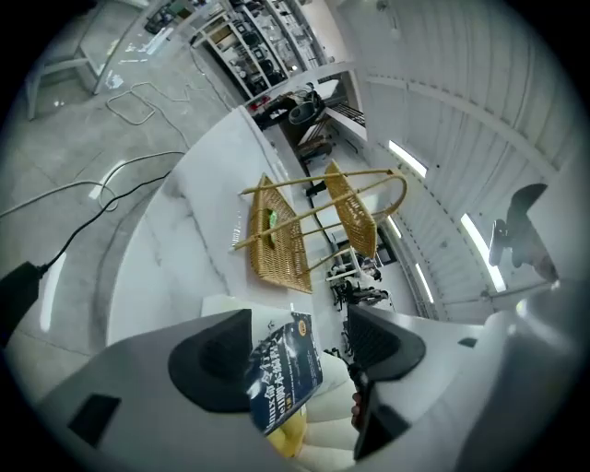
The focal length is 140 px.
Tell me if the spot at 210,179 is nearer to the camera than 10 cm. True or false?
false
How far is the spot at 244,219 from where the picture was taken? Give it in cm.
31.3
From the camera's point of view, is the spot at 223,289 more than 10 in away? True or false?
false
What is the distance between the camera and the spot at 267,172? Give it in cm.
54.7
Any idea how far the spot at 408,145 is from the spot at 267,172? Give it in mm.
3487
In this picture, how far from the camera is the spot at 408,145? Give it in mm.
2196
